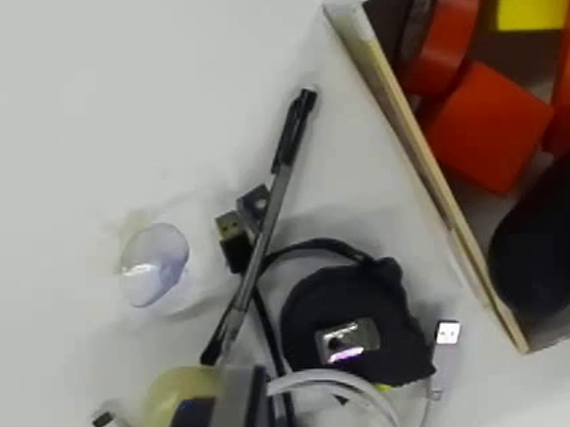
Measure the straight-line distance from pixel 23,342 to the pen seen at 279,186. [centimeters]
Approx. 16.1 cm

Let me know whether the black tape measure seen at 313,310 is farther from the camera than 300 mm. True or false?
True

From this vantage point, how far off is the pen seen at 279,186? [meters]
Approx. 0.484 m

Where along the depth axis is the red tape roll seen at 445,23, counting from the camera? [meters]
Approx. 0.414 m

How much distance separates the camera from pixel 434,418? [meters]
Approx. 0.528 m

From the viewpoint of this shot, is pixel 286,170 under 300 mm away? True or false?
False

